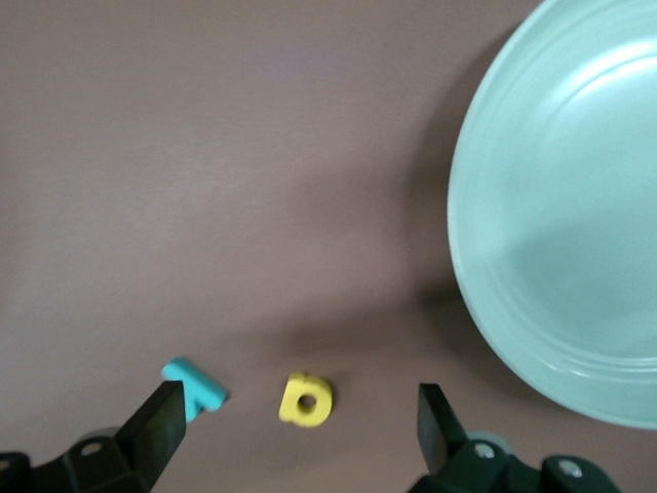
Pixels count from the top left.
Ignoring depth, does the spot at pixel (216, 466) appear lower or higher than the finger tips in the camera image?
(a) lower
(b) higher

a

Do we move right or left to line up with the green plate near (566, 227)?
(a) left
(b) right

b

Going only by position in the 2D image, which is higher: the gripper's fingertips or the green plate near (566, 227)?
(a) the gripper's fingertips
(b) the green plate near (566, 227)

b

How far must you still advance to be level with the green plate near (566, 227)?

0.022 m

